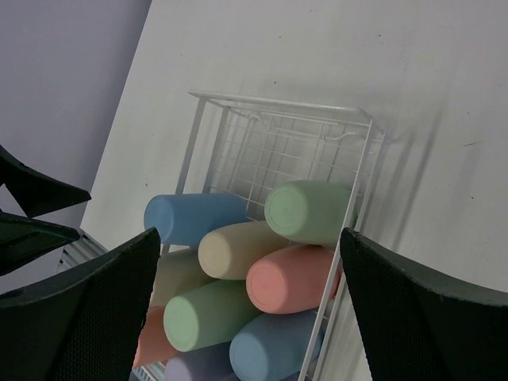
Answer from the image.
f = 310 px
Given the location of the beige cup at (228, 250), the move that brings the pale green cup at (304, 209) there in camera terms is 7.6 cm to the left, 4.8 cm down and 5.1 cm forward.
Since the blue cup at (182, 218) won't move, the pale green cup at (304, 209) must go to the left in the image to meet it.
